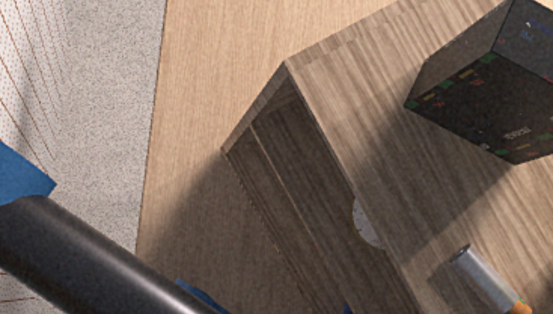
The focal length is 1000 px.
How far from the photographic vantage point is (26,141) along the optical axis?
143.9 centimetres

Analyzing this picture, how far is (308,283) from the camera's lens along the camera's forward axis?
1120 mm

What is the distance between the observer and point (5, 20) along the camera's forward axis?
109.2cm

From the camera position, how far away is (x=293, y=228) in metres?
1.125

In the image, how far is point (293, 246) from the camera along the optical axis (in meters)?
1.123

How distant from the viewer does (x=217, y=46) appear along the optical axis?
1149mm

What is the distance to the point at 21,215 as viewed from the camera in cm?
68.4

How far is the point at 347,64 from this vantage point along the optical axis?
703mm

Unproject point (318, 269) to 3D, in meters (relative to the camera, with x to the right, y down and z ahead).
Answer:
(0.048, 0.127, 1.124)

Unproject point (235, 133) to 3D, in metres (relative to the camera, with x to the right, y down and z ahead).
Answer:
(-0.040, -0.023, 0.997)

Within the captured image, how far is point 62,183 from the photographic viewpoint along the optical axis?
1.963 m
